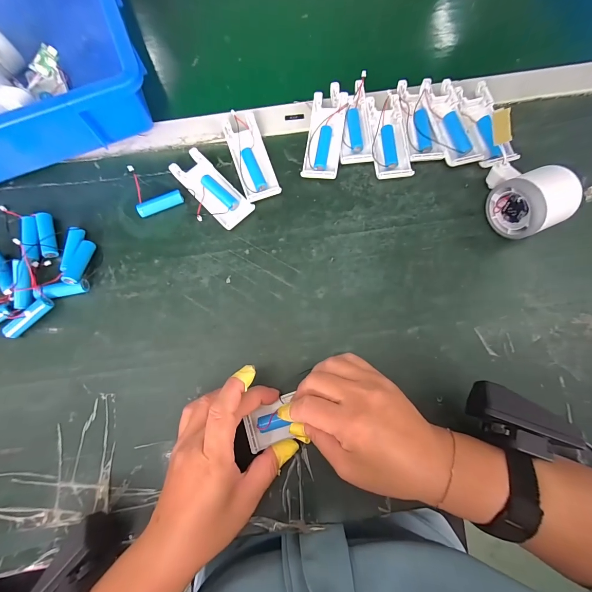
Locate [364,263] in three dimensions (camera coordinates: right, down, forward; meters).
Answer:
(0.074, -0.035, 0.317)

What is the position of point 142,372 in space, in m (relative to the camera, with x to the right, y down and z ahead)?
(-0.153, 0.076, 0.289)

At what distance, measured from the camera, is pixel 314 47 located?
0.387m

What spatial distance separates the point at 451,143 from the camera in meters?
0.337

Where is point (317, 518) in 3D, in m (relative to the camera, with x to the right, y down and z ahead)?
(0.019, 0.195, 0.258)

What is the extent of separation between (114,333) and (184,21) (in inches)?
16.34

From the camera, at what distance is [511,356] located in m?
0.290

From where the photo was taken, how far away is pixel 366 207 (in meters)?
0.331

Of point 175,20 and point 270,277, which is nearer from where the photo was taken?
point 270,277

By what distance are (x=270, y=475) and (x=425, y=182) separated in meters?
0.341

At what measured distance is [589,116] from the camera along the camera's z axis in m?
0.356

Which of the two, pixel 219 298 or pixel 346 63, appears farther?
pixel 346 63

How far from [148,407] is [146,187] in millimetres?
239

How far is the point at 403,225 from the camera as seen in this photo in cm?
32.6

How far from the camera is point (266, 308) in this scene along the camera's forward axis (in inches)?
12.04

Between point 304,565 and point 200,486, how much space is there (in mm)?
113

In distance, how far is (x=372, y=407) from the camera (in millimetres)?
210

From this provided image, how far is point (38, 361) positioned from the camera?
28.9 cm

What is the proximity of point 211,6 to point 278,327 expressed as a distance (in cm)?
45.5

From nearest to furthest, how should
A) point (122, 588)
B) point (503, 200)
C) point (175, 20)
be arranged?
point (122, 588) → point (503, 200) → point (175, 20)

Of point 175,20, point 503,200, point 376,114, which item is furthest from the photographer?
point 175,20

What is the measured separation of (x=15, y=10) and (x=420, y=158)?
1.851 ft
